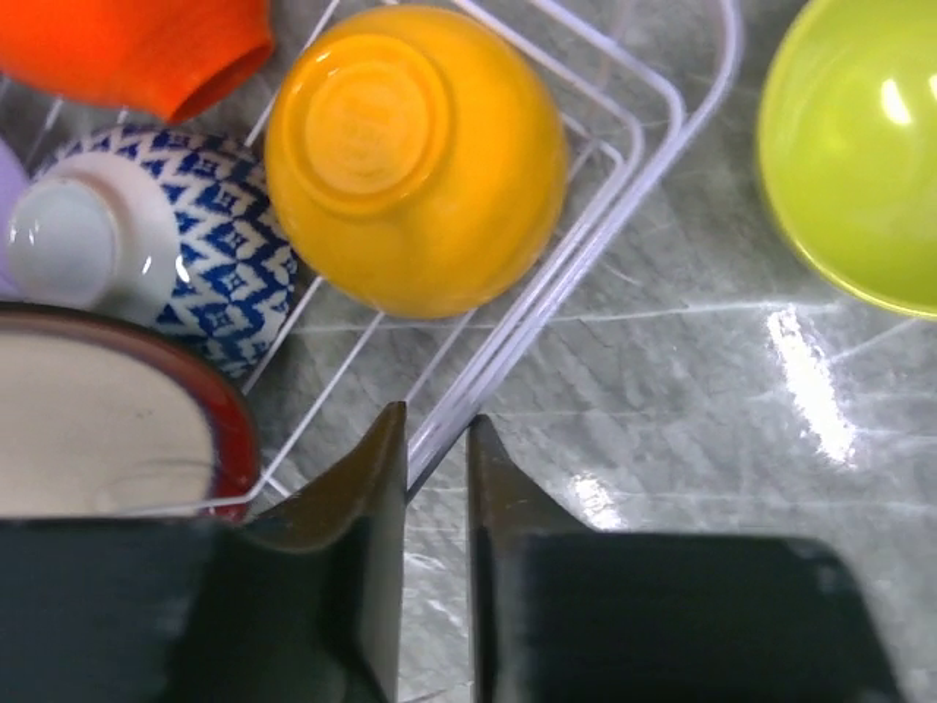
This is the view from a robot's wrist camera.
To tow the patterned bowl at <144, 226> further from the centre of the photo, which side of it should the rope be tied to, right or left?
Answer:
left
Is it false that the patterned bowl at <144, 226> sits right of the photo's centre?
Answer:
yes
